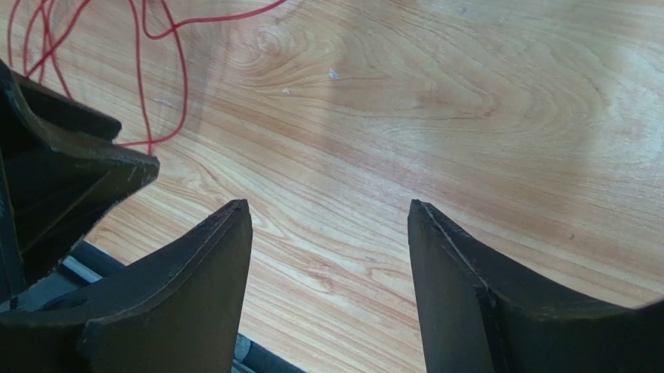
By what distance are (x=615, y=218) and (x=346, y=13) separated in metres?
0.136

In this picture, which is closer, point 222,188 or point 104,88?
point 222,188

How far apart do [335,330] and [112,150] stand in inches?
5.50

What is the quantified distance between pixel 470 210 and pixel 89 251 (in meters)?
0.274

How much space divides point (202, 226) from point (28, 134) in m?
0.073

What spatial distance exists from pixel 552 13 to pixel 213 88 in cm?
16.5

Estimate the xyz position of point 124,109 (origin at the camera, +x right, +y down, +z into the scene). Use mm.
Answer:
(-126, -47, 291)

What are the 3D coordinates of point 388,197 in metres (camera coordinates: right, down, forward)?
(0.026, 0.004, 0.222)

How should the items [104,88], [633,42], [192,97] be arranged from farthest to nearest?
1. [104,88]
2. [192,97]
3. [633,42]

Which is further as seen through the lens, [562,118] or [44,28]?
[44,28]

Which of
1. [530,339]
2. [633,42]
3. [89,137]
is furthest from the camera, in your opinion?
[89,137]

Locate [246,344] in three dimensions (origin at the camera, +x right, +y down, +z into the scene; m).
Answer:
(-0.054, 0.100, 0.311)

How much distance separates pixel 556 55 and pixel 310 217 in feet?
0.434

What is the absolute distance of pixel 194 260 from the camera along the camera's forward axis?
0.096 meters

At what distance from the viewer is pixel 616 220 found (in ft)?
0.590

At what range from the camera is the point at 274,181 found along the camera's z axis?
25.0 centimetres

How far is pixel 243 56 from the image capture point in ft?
0.791

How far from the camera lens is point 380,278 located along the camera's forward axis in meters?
0.234

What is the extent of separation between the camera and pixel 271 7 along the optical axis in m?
0.225

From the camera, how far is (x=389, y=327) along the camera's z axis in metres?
0.238

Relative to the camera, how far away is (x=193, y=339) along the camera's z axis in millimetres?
91

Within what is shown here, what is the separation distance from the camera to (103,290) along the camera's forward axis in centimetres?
8.1
